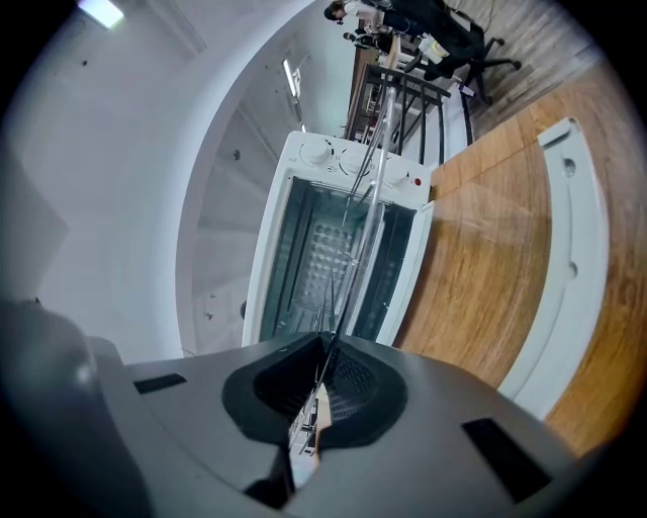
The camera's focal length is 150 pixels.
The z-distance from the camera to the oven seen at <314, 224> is 0.46m.
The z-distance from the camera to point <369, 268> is 0.26m.
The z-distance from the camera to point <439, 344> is 0.15m.
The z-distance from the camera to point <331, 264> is 0.48m.
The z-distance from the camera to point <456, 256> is 0.16m.
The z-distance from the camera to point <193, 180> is 1.04m.
